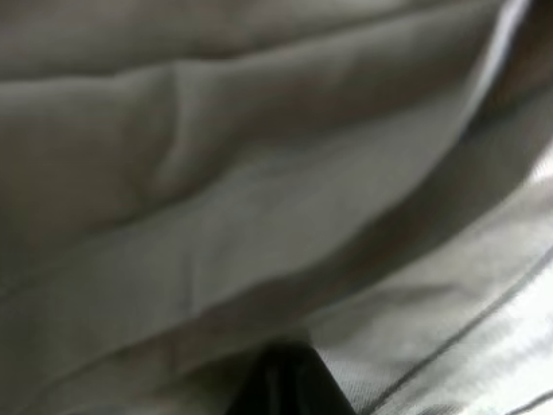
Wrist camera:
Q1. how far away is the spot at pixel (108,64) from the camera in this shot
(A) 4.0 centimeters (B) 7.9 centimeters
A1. (B) 7.9 centimeters

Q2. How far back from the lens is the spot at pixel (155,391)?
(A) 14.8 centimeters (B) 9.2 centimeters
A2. (B) 9.2 centimeters

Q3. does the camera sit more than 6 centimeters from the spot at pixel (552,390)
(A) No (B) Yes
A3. (B) Yes

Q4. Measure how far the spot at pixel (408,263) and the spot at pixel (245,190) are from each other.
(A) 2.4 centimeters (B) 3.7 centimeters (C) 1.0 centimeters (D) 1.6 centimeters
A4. (B) 3.7 centimeters

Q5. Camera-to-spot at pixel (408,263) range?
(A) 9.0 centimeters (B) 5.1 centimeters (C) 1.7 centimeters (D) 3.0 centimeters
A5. (A) 9.0 centimeters

